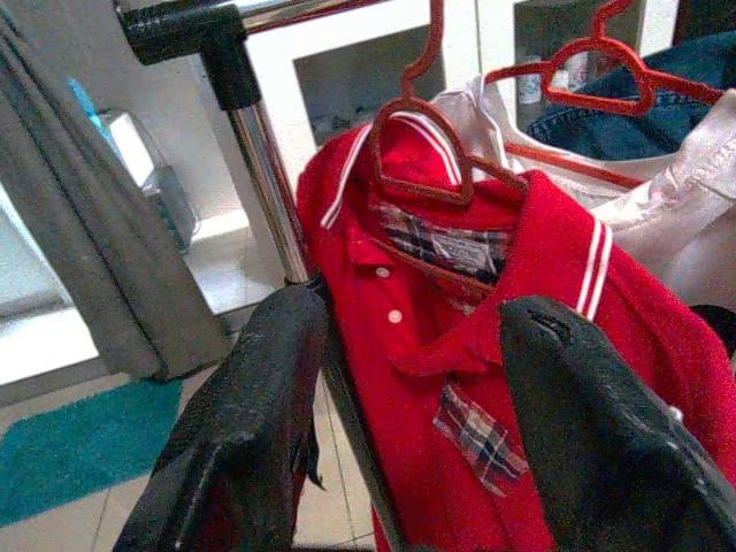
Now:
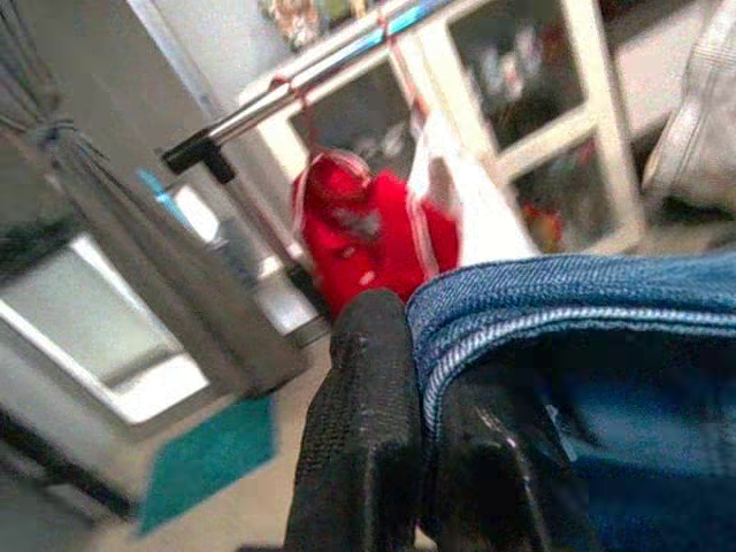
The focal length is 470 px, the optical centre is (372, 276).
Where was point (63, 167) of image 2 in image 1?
out of view
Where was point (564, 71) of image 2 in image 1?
hidden
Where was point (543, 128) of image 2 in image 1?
hidden
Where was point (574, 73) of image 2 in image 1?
hidden
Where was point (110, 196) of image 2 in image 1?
[16, 91]
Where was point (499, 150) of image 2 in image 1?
hidden
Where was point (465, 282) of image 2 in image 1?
moved
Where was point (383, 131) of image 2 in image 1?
hidden
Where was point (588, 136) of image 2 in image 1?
hidden
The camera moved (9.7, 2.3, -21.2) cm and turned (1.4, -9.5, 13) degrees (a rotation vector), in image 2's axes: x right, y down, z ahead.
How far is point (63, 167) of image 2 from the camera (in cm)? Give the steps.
In image 1: out of view, so can't triangulate
Depth by eye ≈ 115.1 cm
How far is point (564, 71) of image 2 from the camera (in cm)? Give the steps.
In image 1: hidden, so can't triangulate
Depth by eye ≈ 100.9 cm
